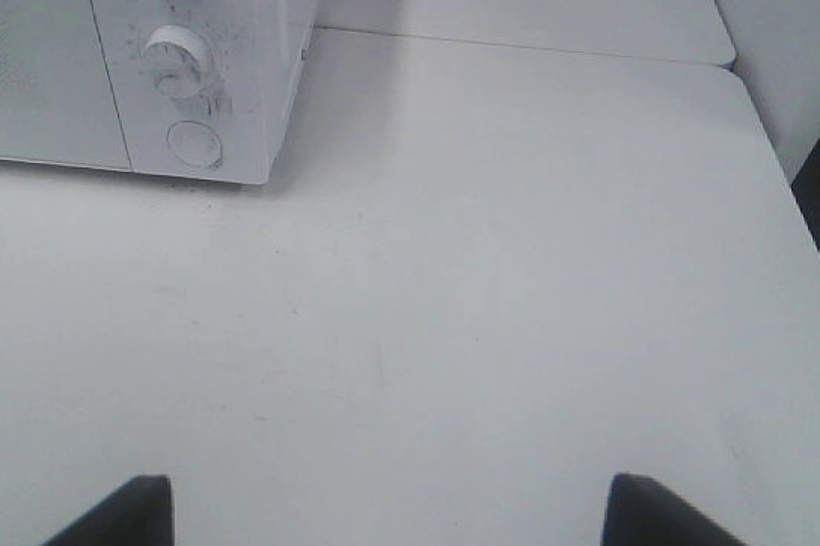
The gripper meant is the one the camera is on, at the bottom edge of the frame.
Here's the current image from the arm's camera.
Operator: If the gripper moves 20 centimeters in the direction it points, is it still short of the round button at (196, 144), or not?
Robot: yes
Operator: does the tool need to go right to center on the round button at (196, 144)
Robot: no
